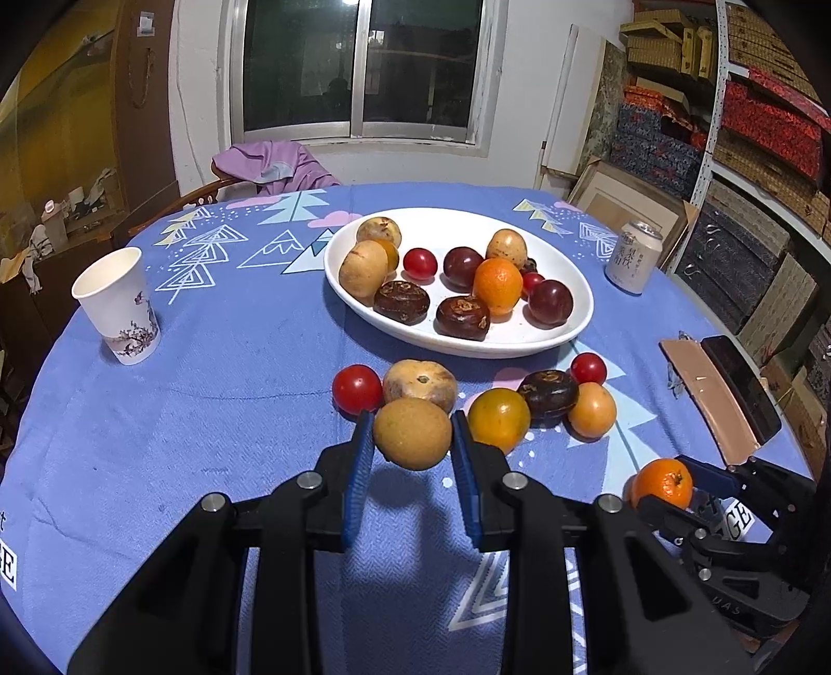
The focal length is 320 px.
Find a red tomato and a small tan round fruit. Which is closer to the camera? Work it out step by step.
Red tomato: pixel (356, 388), depth: about 18.1 cm
Small tan round fruit: pixel (411, 430), depth: about 10.5 cm
Comparison: 10.5 < 18.1
Answer: small tan round fruit
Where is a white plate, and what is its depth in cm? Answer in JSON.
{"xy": [437, 230], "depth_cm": 37.2}
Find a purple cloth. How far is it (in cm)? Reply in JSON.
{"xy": [278, 165], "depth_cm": 85.2}
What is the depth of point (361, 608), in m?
0.112
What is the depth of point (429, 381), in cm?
18.3
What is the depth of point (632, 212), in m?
1.018
